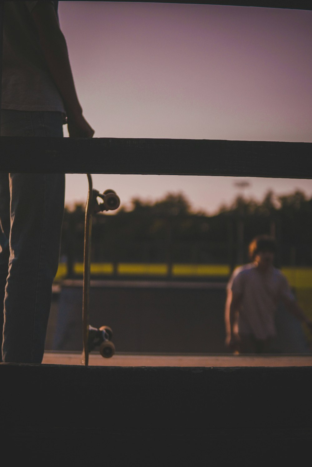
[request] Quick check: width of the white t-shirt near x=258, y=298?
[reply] About 0.54 m, judging by the image.
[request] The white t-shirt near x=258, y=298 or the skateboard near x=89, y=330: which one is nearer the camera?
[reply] The closer one is the skateboard.
